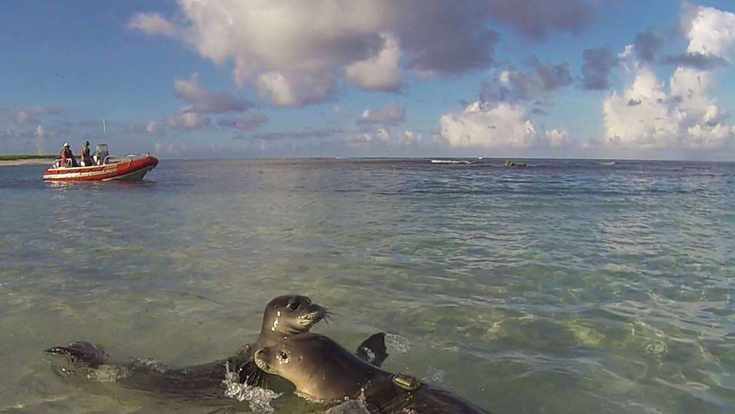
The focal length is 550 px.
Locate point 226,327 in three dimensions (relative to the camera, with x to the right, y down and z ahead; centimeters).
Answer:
(-196, 168, 763)

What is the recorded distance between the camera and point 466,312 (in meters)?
8.17

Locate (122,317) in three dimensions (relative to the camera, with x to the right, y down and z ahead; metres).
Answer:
(-3.56, 1.61, 7.98)

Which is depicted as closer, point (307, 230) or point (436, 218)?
point (307, 230)

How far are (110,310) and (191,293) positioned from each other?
1385 millimetres

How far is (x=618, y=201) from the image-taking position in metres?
29.9

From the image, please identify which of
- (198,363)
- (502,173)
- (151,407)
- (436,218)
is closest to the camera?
(151,407)

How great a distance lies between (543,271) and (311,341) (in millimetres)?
7019

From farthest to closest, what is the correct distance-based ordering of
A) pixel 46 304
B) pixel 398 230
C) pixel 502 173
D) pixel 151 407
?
pixel 502 173
pixel 398 230
pixel 46 304
pixel 151 407

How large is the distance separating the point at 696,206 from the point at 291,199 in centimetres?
2086

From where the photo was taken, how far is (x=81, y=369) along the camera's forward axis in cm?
592

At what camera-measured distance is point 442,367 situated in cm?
619

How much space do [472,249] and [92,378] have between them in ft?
31.7

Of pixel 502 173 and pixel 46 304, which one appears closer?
pixel 46 304

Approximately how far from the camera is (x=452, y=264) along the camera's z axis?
11.7 m

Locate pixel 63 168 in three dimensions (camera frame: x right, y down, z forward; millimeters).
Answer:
(-24026, -3043, 43544)

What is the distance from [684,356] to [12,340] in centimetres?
817

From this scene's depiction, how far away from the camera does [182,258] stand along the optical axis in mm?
12440

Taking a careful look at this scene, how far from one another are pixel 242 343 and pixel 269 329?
1.46 m

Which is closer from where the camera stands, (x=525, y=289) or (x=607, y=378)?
(x=607, y=378)

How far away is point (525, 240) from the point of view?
15.0m

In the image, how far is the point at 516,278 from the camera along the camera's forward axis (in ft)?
34.1

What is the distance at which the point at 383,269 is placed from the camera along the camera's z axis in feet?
36.9
